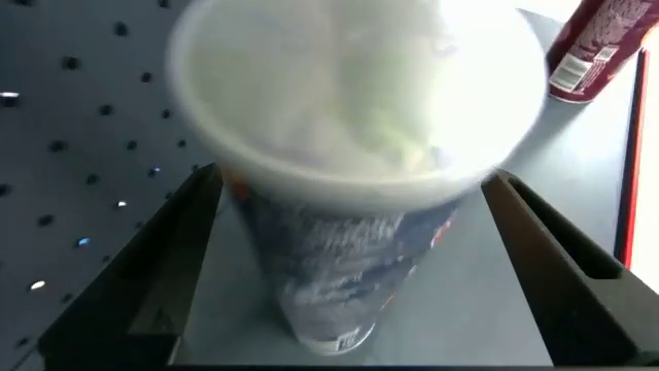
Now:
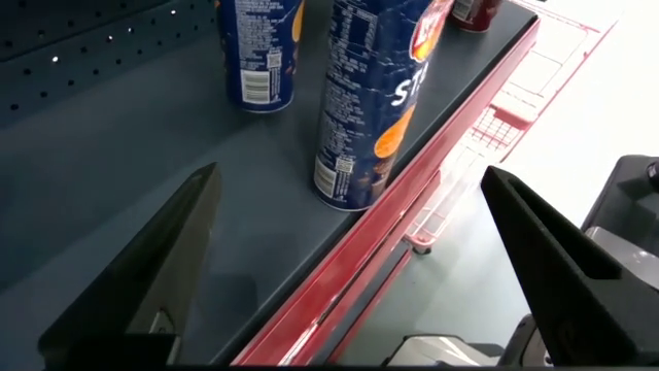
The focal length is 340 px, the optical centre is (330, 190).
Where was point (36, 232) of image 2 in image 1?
out of view
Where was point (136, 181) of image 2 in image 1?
out of view
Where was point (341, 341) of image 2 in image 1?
out of view
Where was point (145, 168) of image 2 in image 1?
out of view
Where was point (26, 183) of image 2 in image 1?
out of view
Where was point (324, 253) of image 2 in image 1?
out of view
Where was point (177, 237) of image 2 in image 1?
on the gripper
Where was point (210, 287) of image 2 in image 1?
out of view
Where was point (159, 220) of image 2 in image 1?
on the gripper
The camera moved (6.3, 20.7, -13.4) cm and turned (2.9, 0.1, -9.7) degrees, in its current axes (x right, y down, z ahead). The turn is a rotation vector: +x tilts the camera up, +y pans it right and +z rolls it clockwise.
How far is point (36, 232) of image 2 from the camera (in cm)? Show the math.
Same point in image 1: out of view, so can't triangulate
Estimated depth: about 25.5 cm
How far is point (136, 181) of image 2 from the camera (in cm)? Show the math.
Same point in image 1: out of view, so can't triangulate
Estimated depth: about 28.9 cm
